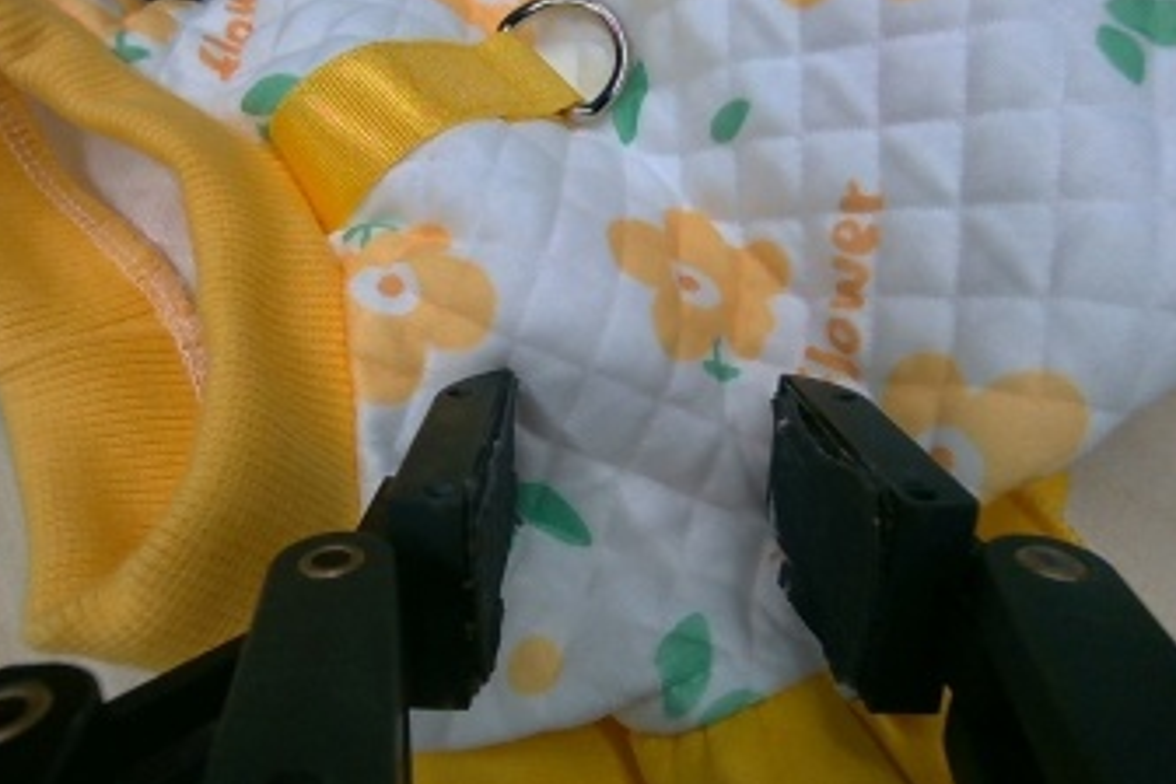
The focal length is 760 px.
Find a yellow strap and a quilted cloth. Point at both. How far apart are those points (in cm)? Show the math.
Yellow strap: pixel (400, 89), depth ≈ 9.8 cm
Quilted cloth: pixel (936, 187), depth ≈ 9.3 cm
Offset across the image ≈ 6.8 cm
Depth offset = 9.8 − 9.3 = 0.5 cm
Total distance = √(offset across the image² + depth offset²) = √(6.8² + 0.5²) = 6.8 cm
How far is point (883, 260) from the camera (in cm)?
9.6
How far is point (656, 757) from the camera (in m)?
0.091
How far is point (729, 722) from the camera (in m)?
0.089
